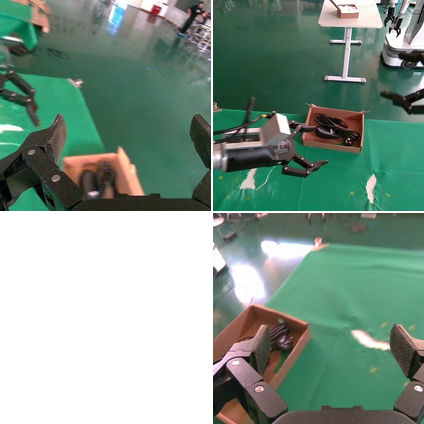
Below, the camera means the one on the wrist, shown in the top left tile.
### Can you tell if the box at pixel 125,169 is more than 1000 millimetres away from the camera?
No

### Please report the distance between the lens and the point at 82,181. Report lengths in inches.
It's 21.7 inches away.

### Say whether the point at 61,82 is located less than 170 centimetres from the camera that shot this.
Yes

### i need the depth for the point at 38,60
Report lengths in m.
2.649 metres, roughly.

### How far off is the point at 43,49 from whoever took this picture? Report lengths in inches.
About 114.8 inches.

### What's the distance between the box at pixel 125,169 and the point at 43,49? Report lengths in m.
roughly 2.729 metres

